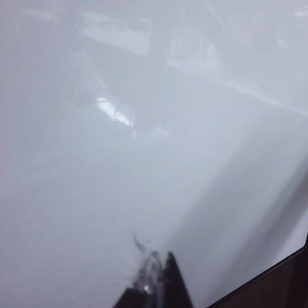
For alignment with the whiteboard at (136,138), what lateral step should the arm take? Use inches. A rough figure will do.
2 in left
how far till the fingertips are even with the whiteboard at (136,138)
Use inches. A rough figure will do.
~9 in
